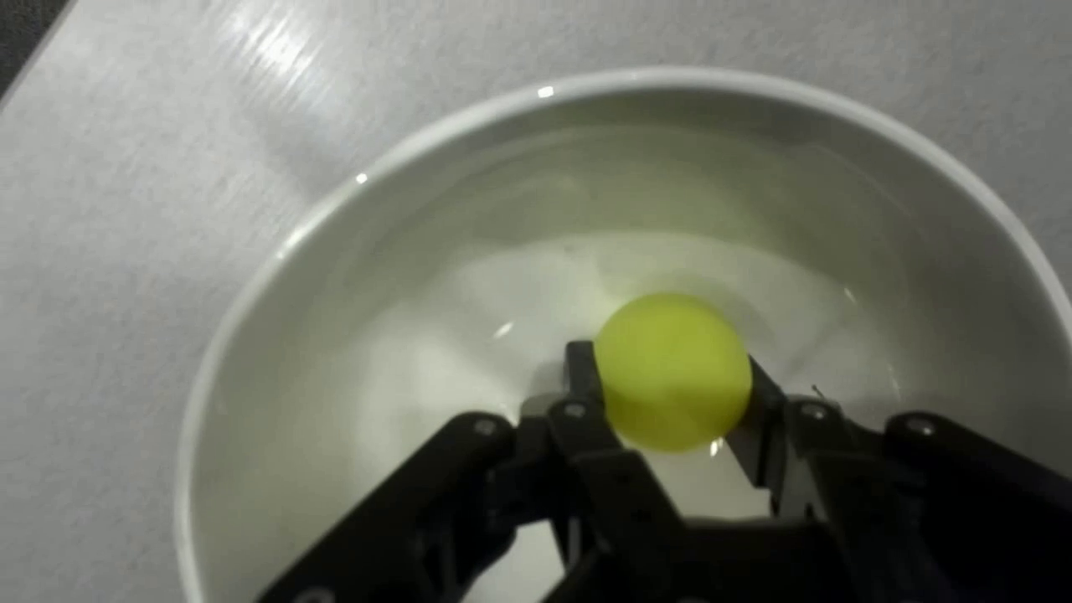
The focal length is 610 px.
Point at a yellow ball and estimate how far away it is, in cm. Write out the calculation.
Location: (672, 360)
Edges: (657, 293), (692, 448)
Apparent span = √((692 - 657)² + (448 - 293)²) = 159 px
Physical span ≈ 4.0 cm
Depth = focal length × physical span / apparent span = 610 × 4.0 / 159 = 15.3 cm
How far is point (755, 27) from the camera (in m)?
0.167
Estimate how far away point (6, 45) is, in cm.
15.9
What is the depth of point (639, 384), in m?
0.149
